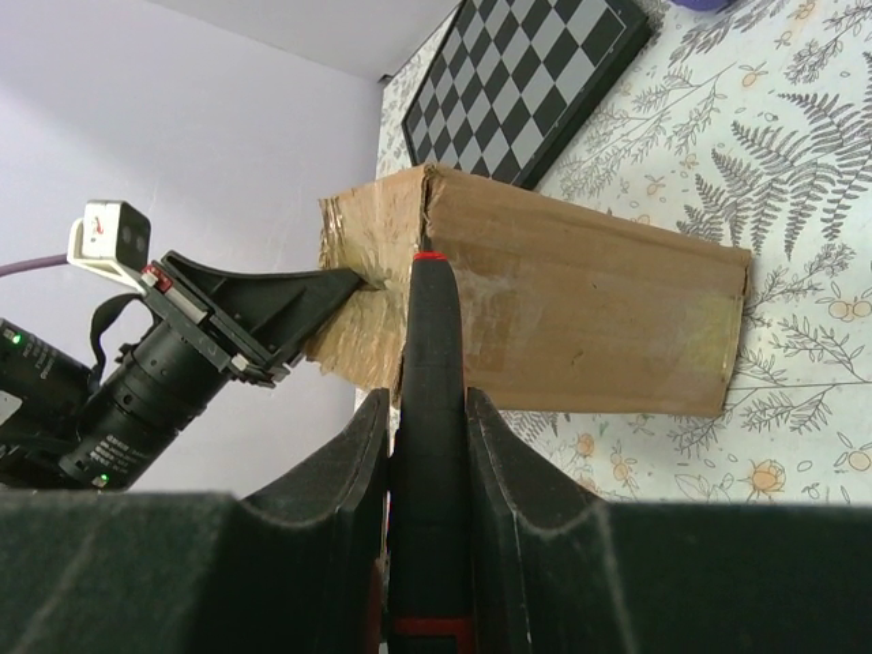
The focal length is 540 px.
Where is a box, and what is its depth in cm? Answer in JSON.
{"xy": [597, 312], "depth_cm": 26.8}
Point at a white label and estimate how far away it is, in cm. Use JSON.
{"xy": [10, 402], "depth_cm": 28.8}
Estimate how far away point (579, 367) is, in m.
0.270
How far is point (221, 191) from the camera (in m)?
0.817
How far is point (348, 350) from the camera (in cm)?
31.2
